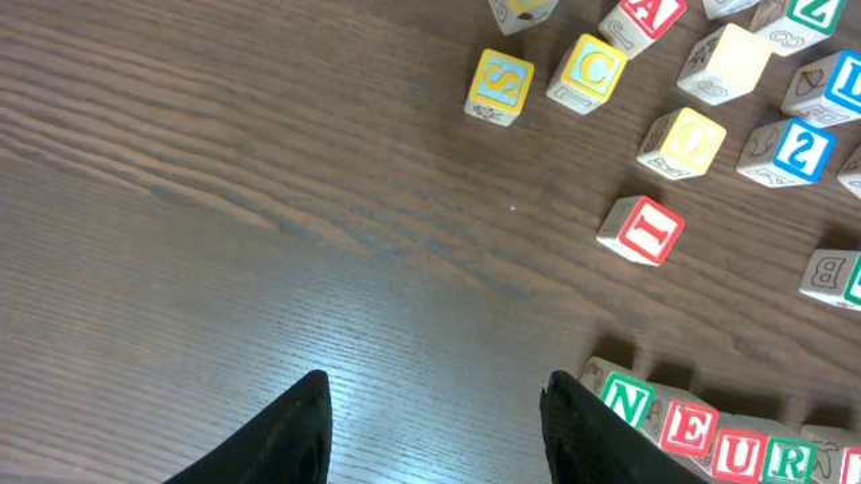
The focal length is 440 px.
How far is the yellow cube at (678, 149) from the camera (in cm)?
23.9
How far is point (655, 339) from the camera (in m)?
0.281
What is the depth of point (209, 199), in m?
0.266
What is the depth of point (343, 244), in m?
0.270
